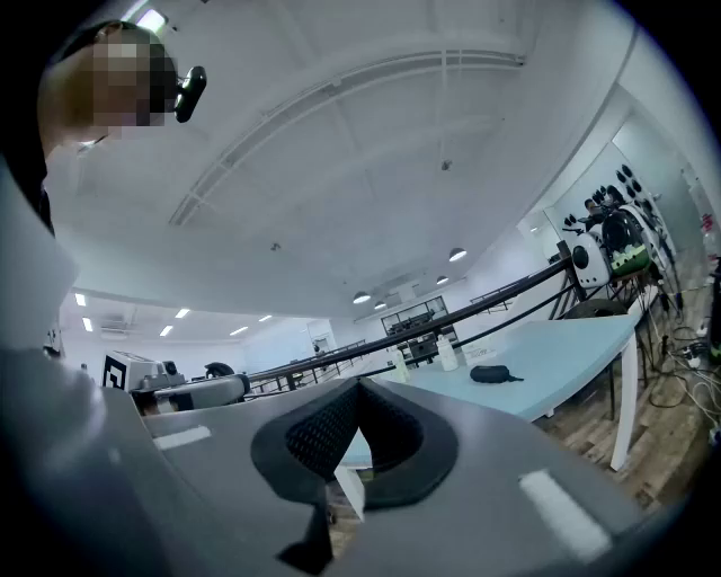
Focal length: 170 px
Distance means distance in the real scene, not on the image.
Query: need distance the spot at <228, 158> to the spot at <489, 201>
Result: 17.5 feet
Query: need distance the spot at <427, 175> to the spot at <367, 158>
Result: 4.8 feet
Query: need distance the spot at <277, 170> to the spot at <304, 175>
Result: 1.4 feet
Query: Could you estimate how far the spot at <277, 170> is from the camera?
Result: 6.8 feet
Query: Can you tell how far the spot at <367, 158> is from the camera?
Result: 7.8 feet
Query: Compute the depth of the spot at <489, 201> in camera coordinates.
Result: 11.1 feet
Query: Where along the depth axis is the spot at <228, 158>, counting from the camera?
Result: 4.9 feet
